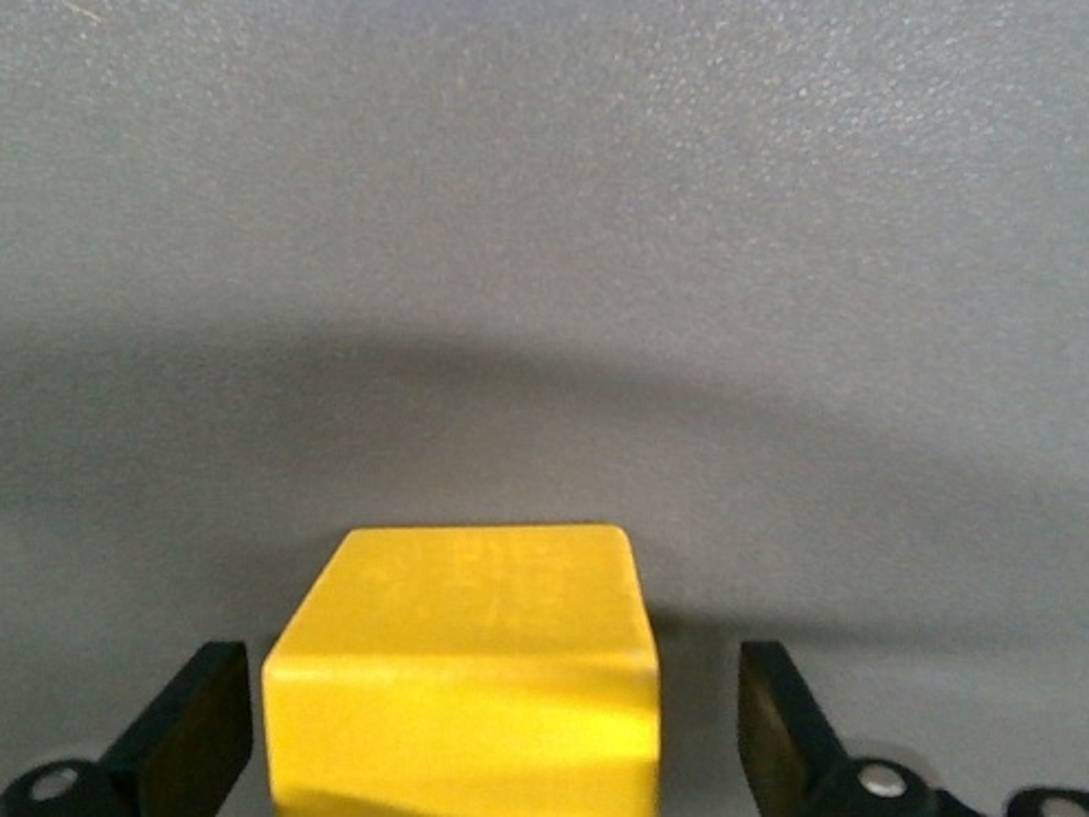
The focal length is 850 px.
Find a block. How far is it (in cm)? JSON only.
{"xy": [462, 677], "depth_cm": 10.1}
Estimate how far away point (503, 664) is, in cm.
10.2
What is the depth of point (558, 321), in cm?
14.8
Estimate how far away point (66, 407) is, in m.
0.149
